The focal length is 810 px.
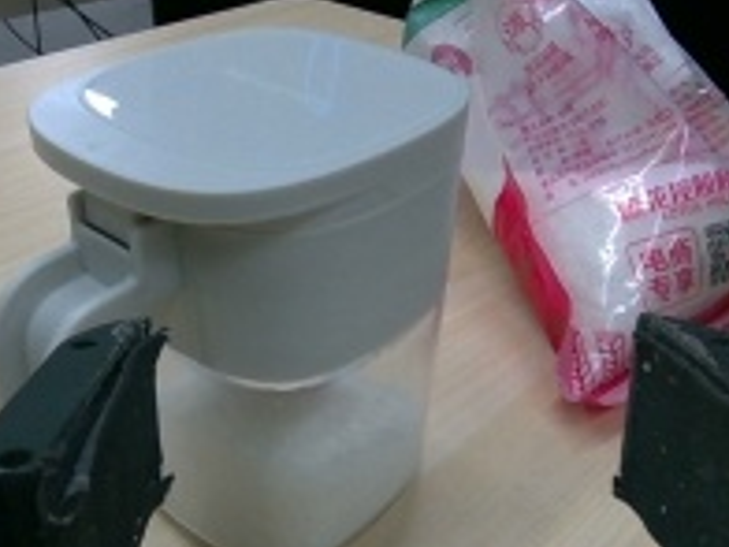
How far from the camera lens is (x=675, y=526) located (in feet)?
0.293

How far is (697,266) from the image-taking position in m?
0.268

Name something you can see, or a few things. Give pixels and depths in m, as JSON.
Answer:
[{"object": "container", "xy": [251, 202], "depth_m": 0.137}]

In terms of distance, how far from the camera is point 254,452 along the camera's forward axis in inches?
7.17

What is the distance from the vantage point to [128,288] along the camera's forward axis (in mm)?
148

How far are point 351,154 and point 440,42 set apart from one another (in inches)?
8.47

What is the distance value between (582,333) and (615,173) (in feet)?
0.187

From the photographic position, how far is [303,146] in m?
0.150

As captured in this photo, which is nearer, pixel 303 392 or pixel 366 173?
pixel 366 173

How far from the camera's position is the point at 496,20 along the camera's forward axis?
1.017 ft

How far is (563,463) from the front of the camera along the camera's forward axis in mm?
245

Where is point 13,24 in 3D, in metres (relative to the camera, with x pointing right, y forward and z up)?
(-0.733, 1.675, 0.519)

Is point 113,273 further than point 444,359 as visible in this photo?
No

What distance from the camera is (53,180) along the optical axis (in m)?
0.384

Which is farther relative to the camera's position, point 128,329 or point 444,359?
point 444,359

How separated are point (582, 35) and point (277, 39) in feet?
0.445

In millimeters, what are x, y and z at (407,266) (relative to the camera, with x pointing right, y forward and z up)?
(9, 170, 1)

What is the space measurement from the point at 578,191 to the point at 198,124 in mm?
162
